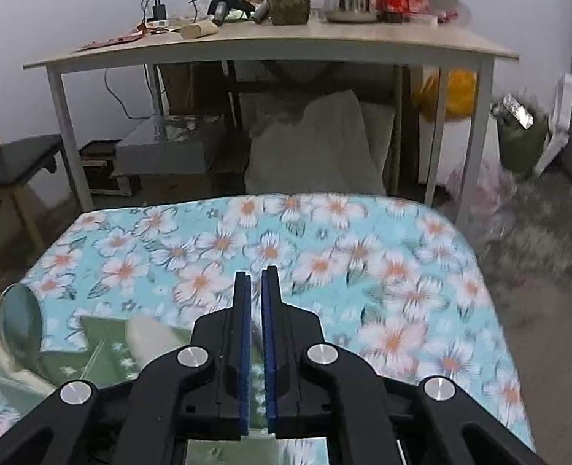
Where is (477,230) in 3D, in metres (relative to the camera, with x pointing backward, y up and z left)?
(-1.293, -0.009, -0.717)

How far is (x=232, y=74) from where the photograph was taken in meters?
1.837

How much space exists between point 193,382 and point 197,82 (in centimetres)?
164.5

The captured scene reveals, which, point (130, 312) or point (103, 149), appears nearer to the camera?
point (130, 312)

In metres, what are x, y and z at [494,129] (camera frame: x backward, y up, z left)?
(-1.410, 0.414, -0.907)

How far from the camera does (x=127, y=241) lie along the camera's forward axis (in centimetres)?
49.6

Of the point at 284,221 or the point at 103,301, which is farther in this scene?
the point at 284,221

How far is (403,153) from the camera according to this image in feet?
4.958

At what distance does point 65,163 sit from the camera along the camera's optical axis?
1227mm

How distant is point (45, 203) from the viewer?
1.489 meters

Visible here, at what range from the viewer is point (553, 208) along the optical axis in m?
1.397

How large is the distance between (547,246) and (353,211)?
1150 millimetres

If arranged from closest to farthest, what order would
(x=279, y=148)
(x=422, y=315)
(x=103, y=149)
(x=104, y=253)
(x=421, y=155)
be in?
1. (x=422, y=315)
2. (x=104, y=253)
3. (x=279, y=148)
4. (x=421, y=155)
5. (x=103, y=149)

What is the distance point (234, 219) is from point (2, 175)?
2.946ft

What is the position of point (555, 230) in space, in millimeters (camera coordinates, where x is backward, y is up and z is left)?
(-1271, -27, -1109)

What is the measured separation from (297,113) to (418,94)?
2.091 ft

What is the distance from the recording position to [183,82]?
1473 mm

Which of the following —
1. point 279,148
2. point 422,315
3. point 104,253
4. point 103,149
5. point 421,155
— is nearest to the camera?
point 422,315

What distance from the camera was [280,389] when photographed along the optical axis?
0.077m

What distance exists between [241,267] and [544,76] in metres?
2.034

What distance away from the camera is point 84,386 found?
67mm

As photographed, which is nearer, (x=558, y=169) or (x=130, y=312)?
(x=130, y=312)

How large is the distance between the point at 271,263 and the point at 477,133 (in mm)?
521
